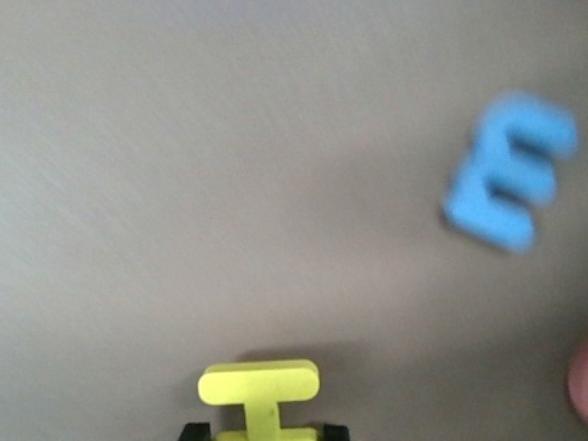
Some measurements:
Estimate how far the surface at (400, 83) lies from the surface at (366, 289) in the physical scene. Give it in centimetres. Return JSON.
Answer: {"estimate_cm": 5.9}
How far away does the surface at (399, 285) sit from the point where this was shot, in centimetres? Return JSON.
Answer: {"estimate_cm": 16.0}
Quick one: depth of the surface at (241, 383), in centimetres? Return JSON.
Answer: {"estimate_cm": 14.5}
